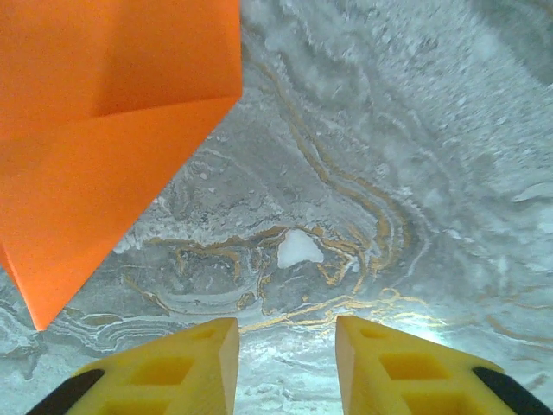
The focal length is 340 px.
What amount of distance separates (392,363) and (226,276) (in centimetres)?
9.8

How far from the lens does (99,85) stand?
133 millimetres

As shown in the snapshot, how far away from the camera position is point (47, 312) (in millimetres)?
144

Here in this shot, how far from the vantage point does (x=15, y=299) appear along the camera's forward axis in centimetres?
14.7

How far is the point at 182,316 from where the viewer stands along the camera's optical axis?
0.510 ft

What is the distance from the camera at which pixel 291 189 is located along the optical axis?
0.503ft

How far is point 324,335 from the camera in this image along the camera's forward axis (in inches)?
6.46

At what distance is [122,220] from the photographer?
0.145m

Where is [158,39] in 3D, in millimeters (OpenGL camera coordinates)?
(-50, 68, -136)

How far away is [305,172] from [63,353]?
0.448 feet

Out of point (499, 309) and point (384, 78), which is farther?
point (499, 309)

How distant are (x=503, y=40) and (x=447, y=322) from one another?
0.452 feet

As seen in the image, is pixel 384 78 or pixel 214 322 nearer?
pixel 214 322

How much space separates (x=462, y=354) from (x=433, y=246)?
10.5 cm

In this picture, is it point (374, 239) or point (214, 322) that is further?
point (374, 239)

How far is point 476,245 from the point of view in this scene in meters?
0.167

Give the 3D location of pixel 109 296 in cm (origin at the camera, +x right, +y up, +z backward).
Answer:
(-7.7, -4.0, -15.1)

